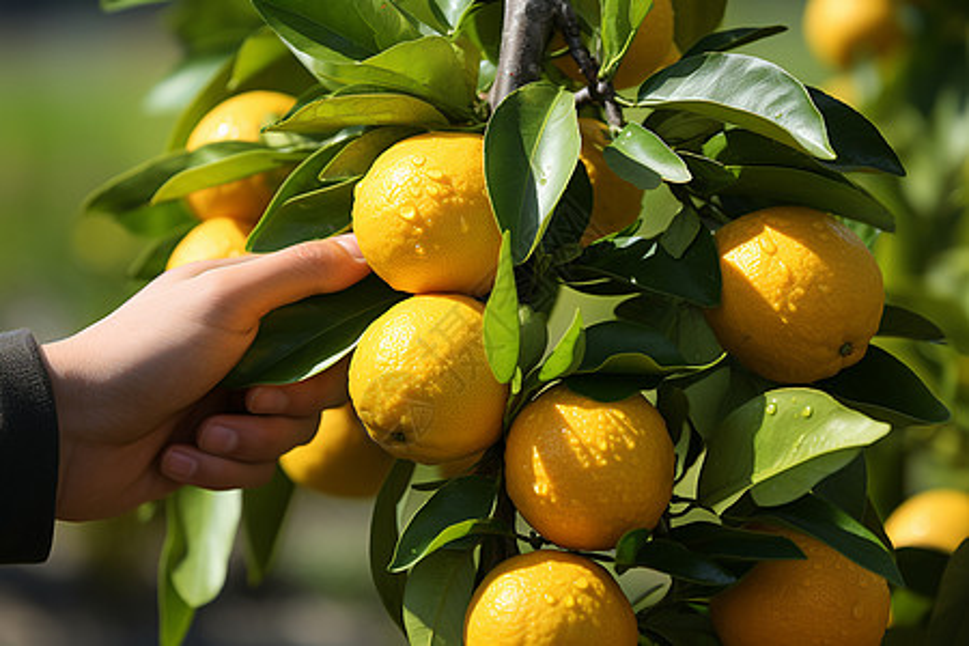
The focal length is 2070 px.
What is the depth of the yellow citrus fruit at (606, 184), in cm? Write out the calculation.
Endpoints: (590, 118), (592, 243)
Physical size ≈ 5.2 cm
Size in pixels = √((592 - 590)² + (243 - 118)²) = 125 px
Depth = focal length · physical size / size in pixels = 2070 · 5.2 / 125 = 86.1 cm
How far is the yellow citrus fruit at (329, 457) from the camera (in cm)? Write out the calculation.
Endpoints: (351, 406), (287, 476)
Physical size ≈ 4.3 cm
Size in pixels = √((351 - 287)² + (476 - 406)²) = 95 px
Depth = focal length · physical size / size in pixels = 2070 · 4.3 / 95 = 93.7 cm
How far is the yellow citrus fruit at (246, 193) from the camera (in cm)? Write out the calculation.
Endpoints: (250, 91), (250, 226)
Physical size ≈ 6.1 cm
Size in pixels = 226 - 91 = 135 px
Depth = focal length · physical size / size in pixels = 2070 · 6.1 / 135 = 93.5 cm
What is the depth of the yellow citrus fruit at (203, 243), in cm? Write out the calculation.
Endpoints: (166, 269), (251, 228)
Physical size ≈ 4.2 cm
Size in pixels = √((251 - 166)² + (269 - 228)²) = 94 px
Depth = focal length · physical size / size in pixels = 2070 · 4.2 / 94 = 92.5 cm
